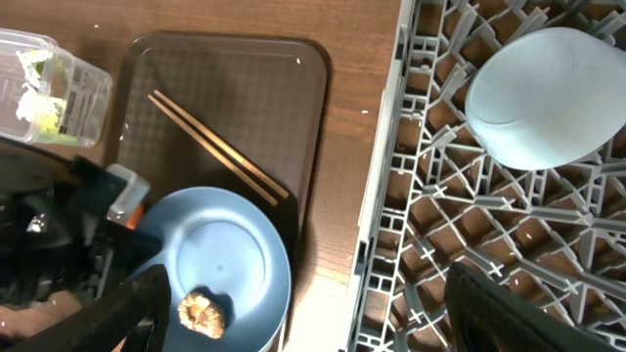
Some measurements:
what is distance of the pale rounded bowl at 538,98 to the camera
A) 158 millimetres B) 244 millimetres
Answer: B) 244 millimetres
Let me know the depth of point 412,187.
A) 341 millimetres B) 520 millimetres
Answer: A) 341 millimetres
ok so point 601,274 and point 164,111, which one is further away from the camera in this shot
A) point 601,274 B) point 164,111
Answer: B) point 164,111
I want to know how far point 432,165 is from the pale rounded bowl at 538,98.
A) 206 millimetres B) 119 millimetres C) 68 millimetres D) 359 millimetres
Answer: B) 119 millimetres
